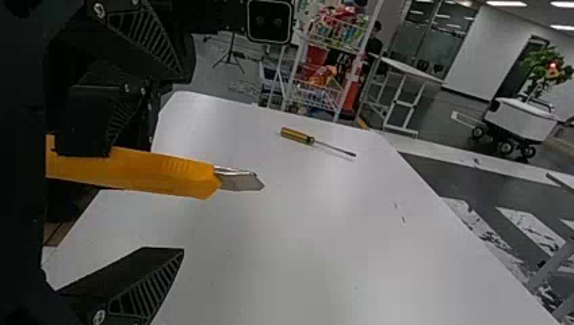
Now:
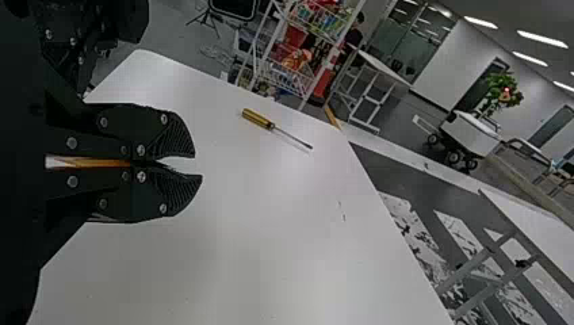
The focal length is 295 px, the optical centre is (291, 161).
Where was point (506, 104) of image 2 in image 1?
[556, 81]
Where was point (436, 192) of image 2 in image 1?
[494, 188]
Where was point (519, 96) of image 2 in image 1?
[568, 70]
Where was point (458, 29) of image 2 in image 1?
[482, 16]
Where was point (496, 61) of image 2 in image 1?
[533, 39]
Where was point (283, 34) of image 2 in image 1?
[305, 55]
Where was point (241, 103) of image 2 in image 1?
[278, 123]
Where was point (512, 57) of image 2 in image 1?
[551, 31]
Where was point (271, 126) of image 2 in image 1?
[311, 140]
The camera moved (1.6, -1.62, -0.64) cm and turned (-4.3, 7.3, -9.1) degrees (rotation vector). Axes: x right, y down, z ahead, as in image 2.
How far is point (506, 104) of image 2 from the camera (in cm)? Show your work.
In image 1: (556, 81)
Lens distortion: small
With the camera's turn undone = (556, 81) rotated by (4.3, -7.3, 9.1) degrees = (508, 103)
Parallax in x = 508 - 506 = 2 px, too small to triangulate
Depth by eye ≈ 600.0 cm
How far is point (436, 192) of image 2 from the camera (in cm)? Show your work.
In image 1: (494, 188)
Lens distortion: small
With the camera's turn undone = (494, 188) rotated by (4.3, -7.3, 9.1) degrees = (437, 191)
Parallax in x = 437 - 436 = 1 px, too small to triangulate
Depth by eye ≈ 312.2 cm
